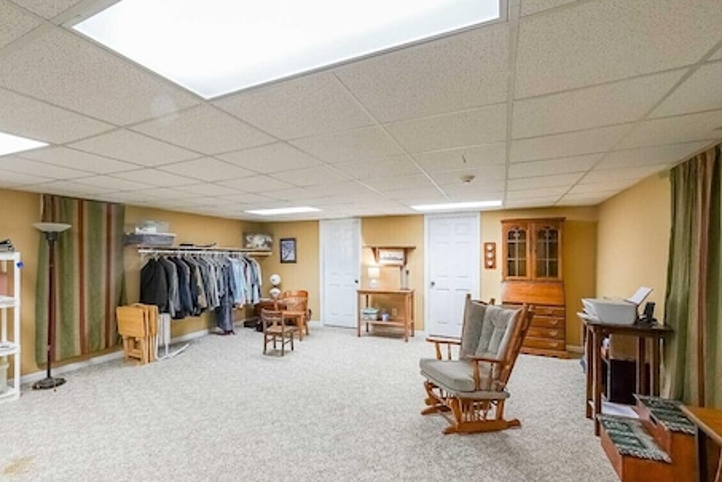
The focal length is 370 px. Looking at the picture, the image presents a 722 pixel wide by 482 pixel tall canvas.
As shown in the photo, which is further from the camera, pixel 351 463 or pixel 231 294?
pixel 231 294

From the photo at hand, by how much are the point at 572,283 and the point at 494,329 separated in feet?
10.4

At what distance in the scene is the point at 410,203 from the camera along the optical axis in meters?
5.50

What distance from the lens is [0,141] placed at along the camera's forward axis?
2.23 metres

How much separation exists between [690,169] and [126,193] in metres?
5.31

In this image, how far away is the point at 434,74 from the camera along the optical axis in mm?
1608

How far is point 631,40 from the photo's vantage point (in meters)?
1.45

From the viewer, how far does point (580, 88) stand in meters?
1.82

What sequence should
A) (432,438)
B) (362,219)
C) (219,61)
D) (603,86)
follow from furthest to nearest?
1. (362,219)
2. (432,438)
3. (603,86)
4. (219,61)

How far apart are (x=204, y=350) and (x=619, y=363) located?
5.09 m

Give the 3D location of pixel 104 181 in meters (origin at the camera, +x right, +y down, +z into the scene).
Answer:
(-2.55, -0.58, 3.40)

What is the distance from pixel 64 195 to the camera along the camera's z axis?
13.6ft

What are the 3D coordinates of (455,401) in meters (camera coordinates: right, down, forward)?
(0.74, 1.34, 3.06)

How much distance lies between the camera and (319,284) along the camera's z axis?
7.59 meters

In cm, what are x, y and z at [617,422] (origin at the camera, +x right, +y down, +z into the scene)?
(186, 135, 287)

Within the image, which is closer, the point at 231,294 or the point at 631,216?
the point at 631,216

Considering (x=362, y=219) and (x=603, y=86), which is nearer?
(x=603, y=86)

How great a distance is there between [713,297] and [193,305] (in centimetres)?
563

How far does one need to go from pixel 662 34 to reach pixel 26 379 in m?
5.87

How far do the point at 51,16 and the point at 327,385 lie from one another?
3.80m

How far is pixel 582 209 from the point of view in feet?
19.8

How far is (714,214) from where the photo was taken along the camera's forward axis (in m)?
2.63

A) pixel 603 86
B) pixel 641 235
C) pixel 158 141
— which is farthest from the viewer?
pixel 641 235
